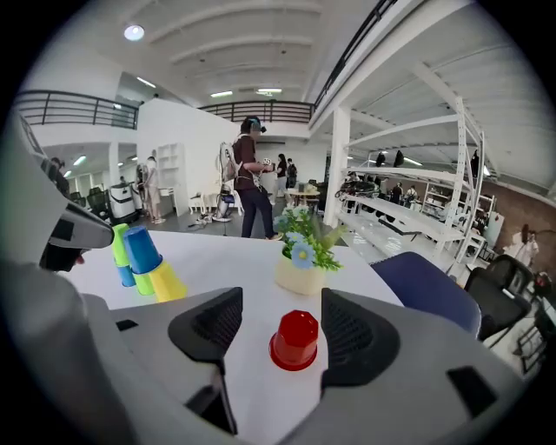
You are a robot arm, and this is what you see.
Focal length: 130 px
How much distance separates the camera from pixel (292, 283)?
27.3 centimetres.
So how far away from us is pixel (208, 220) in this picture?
262.1 centimetres.
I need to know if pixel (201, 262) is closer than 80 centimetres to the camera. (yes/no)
Yes.
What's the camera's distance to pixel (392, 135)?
102.0 centimetres.
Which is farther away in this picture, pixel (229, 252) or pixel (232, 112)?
Pixel (232, 112).
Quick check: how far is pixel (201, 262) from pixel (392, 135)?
193.8 centimetres.
